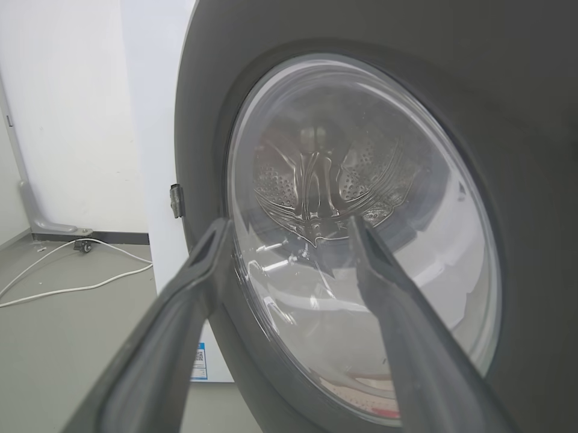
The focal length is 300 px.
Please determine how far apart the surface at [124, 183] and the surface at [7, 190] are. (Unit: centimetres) 36.7
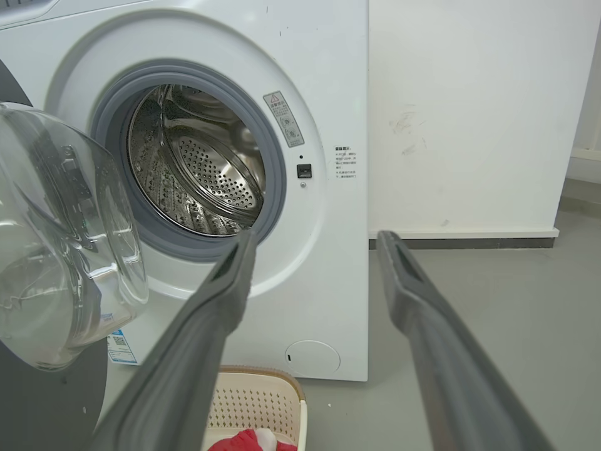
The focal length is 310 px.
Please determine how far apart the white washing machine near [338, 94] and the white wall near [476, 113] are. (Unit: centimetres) 72.1
